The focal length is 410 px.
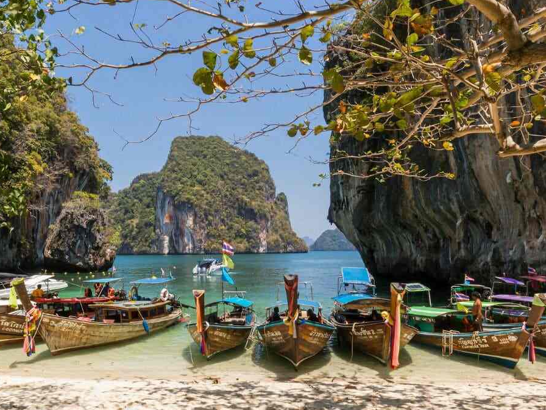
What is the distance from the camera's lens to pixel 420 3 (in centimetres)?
1973

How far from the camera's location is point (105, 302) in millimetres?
13272

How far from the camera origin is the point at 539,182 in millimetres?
16230

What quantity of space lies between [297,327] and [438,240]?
2092 cm

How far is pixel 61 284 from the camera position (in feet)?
70.5

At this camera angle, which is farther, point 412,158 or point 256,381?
point 412,158

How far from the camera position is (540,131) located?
1563 cm

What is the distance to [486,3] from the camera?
2939 millimetres

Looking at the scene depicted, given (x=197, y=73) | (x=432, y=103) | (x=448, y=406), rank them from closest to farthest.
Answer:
(x=197, y=73)
(x=432, y=103)
(x=448, y=406)

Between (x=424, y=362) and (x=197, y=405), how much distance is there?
5781mm

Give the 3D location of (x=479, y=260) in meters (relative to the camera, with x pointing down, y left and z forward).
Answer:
(2.88, -10.60, 22.26)

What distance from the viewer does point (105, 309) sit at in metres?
12.2

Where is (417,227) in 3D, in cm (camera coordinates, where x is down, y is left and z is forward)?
(145, -938, 2784)

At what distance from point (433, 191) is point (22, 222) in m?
27.6

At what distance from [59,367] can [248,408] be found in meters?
5.43

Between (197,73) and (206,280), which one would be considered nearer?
(197,73)

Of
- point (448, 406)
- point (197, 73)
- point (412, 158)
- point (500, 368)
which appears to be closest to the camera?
point (197, 73)

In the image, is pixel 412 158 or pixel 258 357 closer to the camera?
pixel 258 357

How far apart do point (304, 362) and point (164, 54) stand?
846cm

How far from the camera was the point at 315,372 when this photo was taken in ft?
29.7

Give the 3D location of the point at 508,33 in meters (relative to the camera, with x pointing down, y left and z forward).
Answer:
(-1.23, -1.67, 3.06)

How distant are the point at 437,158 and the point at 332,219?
15656 mm

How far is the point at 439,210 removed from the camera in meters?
23.8
